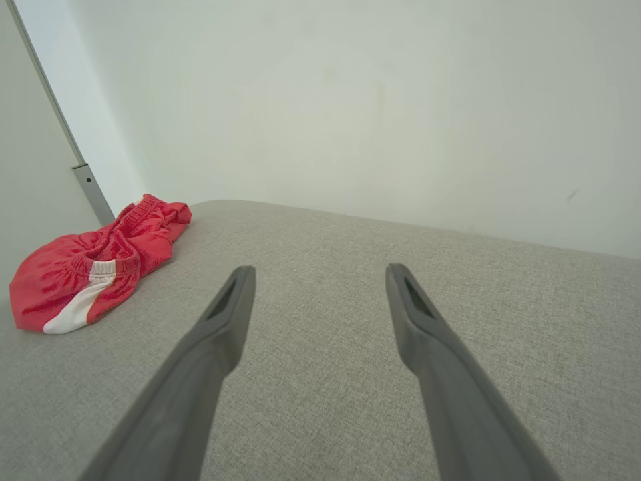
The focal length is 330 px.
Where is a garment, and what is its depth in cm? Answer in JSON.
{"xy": [77, 278], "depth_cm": 29.5}
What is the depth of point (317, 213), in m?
0.455
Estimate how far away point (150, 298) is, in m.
0.306
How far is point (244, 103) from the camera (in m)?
0.649
